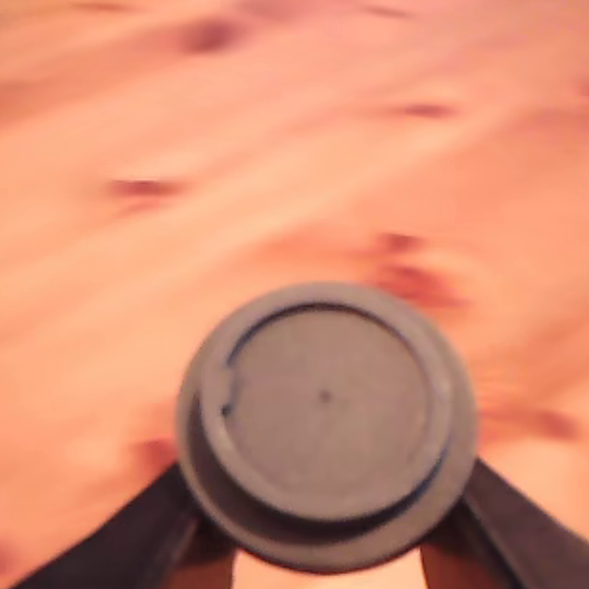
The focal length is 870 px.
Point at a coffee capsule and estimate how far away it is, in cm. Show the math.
Position in the image: (327, 423)
Edge pixels: (327, 282), (327, 572)
Apparent span = 572 − 282 = 290 px
Real span ≈ 3.4 cm
Distance from the camera = focal length × real span / apparent span = 870 × 3.4 / 290 = 10.2 cm
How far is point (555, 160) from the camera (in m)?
0.451
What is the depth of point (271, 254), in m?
0.397
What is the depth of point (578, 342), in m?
0.365
